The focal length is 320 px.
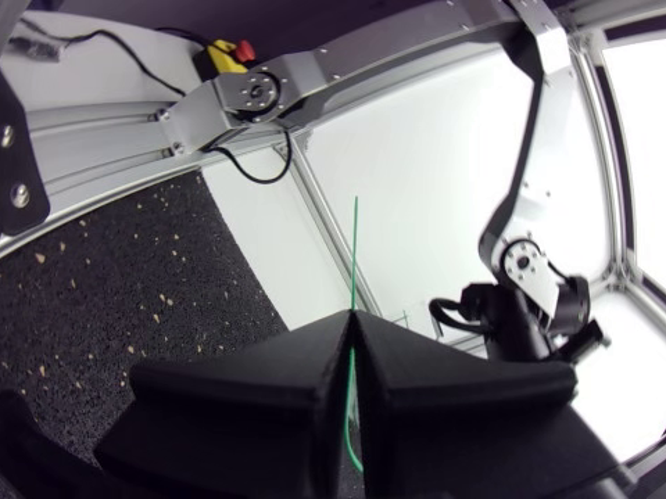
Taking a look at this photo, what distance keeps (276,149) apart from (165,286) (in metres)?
0.46

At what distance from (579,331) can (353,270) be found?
0.61 metres

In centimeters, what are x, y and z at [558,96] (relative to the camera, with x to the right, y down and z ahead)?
(21.9, -14.9, 22.4)

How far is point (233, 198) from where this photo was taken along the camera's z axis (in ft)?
1.39

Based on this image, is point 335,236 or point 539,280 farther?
point 335,236

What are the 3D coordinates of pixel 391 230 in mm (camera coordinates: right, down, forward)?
(142, -45, 753)

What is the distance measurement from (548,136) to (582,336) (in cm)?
18.7

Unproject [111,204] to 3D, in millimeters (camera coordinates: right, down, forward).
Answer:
(-181, -34, 209)

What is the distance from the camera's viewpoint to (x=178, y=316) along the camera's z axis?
0.801 ft

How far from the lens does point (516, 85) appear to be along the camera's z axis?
1.873ft

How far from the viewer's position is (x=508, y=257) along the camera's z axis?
25.2 cm

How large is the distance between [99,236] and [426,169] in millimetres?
655

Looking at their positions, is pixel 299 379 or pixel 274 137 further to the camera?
pixel 274 137

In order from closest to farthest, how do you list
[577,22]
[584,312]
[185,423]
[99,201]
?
[185,423]
[99,201]
[584,312]
[577,22]

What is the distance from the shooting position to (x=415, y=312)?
617 millimetres

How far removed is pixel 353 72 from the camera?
9.91 inches

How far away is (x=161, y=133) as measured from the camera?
0.26 m

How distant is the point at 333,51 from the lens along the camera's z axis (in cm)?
25.1

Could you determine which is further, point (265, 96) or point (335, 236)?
point (335, 236)

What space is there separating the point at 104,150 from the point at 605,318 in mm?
1059

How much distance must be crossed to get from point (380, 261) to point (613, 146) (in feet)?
2.29

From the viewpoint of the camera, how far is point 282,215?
56.9 centimetres

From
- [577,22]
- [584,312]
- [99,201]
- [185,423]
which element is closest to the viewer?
[185,423]
